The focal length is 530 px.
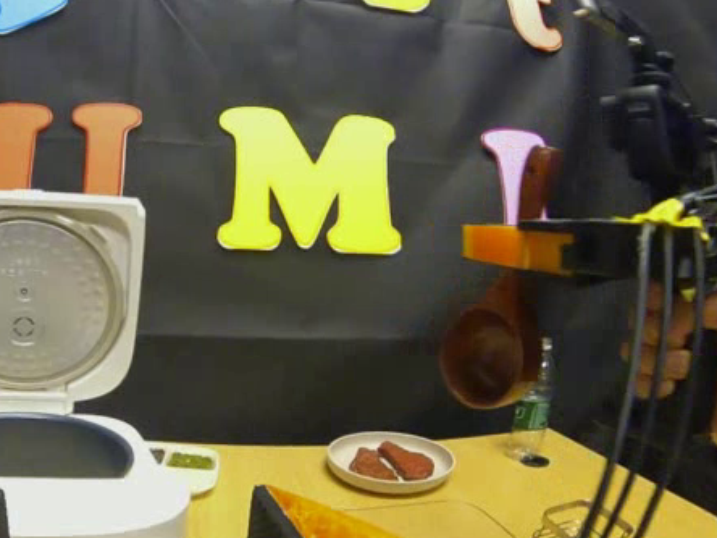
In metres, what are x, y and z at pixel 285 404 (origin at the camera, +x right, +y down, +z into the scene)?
(-0.119, 0.270, 0.880)

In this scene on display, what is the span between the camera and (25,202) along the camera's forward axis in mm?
369

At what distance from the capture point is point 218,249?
831mm

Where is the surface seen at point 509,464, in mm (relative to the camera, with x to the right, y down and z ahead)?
(259, 322, 726)

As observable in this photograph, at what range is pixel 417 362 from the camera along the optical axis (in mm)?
964

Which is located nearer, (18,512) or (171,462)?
(18,512)

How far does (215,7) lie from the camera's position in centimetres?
82.0

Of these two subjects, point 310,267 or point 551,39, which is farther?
point 551,39

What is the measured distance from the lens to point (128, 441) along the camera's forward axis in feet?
1.265

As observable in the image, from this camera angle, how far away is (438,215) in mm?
974

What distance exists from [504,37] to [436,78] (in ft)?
0.772

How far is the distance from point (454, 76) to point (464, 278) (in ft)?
1.471

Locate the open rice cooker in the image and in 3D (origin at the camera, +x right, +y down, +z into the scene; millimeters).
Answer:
(18,491), at (-177, 148, 218)

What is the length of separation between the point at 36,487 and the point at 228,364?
61.4cm

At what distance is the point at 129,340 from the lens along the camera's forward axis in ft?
1.518

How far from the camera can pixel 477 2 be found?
3.321 ft

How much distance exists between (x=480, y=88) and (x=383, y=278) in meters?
0.493

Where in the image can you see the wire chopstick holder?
(578, 537)
